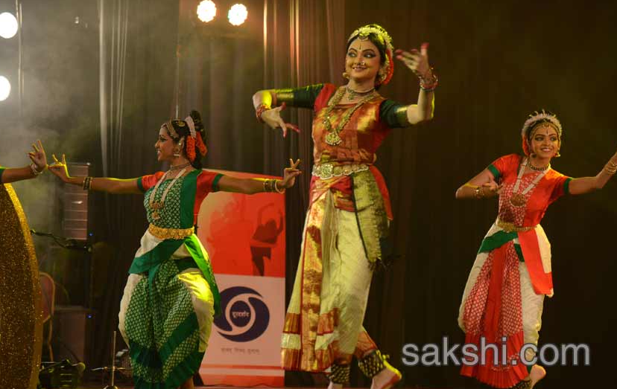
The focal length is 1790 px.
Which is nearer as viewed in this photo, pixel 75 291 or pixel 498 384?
pixel 498 384

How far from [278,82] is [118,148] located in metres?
1.64

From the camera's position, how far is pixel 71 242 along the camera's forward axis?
14.9 m

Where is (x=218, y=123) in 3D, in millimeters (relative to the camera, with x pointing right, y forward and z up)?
(-819, 16337, 646)

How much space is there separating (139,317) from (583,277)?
498cm

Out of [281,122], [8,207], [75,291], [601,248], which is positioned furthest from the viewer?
[75,291]

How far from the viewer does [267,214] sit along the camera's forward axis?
14.4 m

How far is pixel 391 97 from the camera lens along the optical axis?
599 inches

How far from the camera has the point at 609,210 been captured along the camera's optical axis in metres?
13.5

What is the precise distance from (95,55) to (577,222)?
210 inches

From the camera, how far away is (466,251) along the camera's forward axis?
1446 cm

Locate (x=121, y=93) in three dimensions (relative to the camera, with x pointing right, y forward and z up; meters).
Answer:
(-1.70, 16.26, 0.92)

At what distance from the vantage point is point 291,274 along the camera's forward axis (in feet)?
51.9

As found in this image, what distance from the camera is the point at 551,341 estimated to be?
1374 centimetres

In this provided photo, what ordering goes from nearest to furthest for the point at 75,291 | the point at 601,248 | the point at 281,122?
the point at 281,122 < the point at 601,248 < the point at 75,291

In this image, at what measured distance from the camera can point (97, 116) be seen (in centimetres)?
1690

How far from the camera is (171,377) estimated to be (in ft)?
30.4

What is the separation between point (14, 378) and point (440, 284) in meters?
5.37

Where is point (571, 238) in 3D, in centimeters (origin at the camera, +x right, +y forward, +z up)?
(201, 1366, -33)

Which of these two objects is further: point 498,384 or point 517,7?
point 517,7

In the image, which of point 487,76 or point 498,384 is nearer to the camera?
point 498,384

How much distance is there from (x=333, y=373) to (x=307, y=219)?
0.74 m

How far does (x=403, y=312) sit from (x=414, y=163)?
4.05 ft
